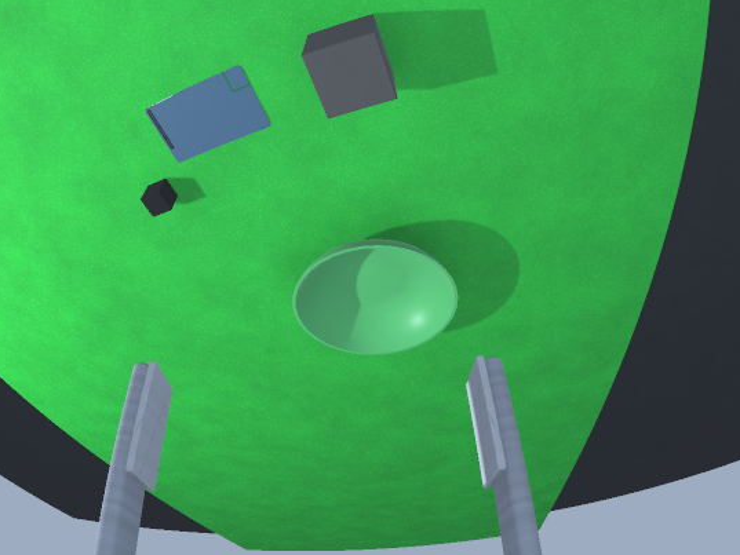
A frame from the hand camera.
nearer the camera, the card at (208, 114) or the bowl at (375, 298):
The card.
farther one between the point at (317, 321) and the cube at (349, 66):
The point at (317, 321).
the point at (182, 295) depth (from camera):
0.47 metres.
the point at (645, 333) depth (from camera):
1.92 metres.
